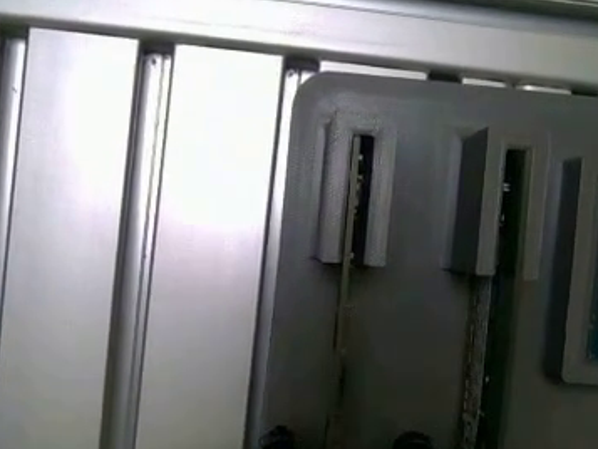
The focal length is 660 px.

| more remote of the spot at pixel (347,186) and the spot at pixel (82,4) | the spot at pixel (82,4) |
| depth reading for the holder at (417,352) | 171 millimetres |
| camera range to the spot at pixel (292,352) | 170 millimetres |
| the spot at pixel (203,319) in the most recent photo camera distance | 180 millimetres |
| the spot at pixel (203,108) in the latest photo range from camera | 182 millimetres |
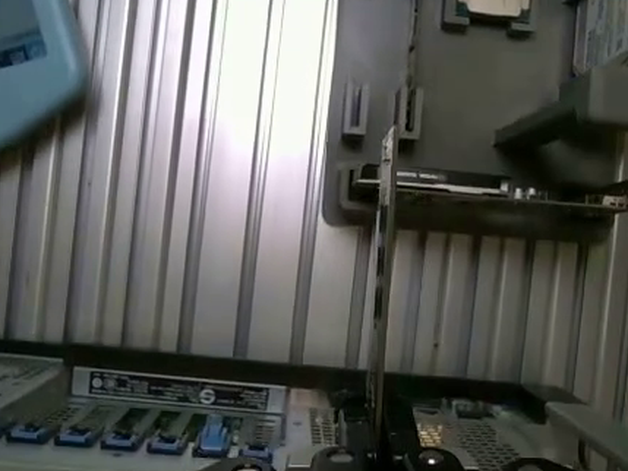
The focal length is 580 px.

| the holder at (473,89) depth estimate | 395 millimetres |
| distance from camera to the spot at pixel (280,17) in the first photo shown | 182 millimetres |
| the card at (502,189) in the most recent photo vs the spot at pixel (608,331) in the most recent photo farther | the spot at pixel (608,331) in the most recent photo |
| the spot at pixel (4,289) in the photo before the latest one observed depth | 178 millimetres |
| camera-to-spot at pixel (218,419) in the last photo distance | 335 millimetres |
